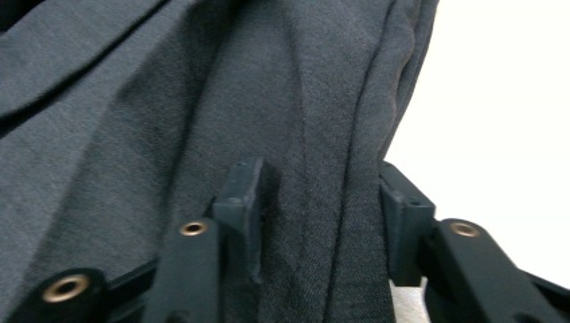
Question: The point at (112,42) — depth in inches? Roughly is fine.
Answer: Approximately 5 inches.

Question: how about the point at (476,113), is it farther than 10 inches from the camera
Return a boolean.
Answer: False

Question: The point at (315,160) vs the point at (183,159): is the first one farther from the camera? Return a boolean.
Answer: False

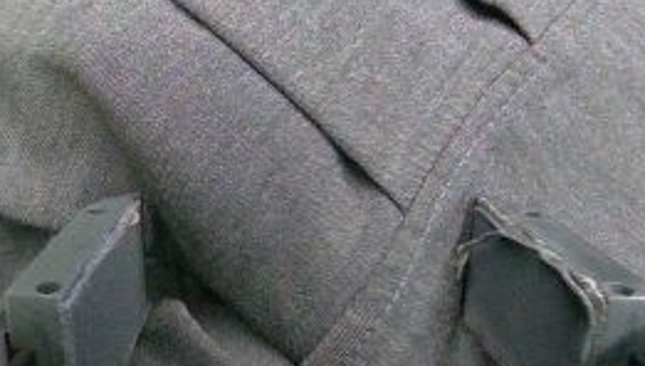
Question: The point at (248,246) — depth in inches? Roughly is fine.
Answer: Approximately 4 inches.

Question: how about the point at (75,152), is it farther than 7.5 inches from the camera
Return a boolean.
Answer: False

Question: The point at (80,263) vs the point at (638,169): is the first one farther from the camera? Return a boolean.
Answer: False

